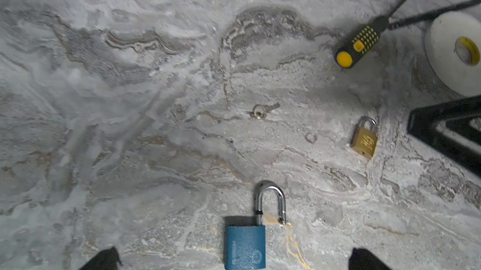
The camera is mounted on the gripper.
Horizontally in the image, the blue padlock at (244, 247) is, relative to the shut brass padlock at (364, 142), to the left.
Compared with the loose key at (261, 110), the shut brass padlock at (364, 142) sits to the right in the photo.
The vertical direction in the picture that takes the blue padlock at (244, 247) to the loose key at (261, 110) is up.
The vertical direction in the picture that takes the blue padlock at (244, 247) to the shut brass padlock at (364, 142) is up.
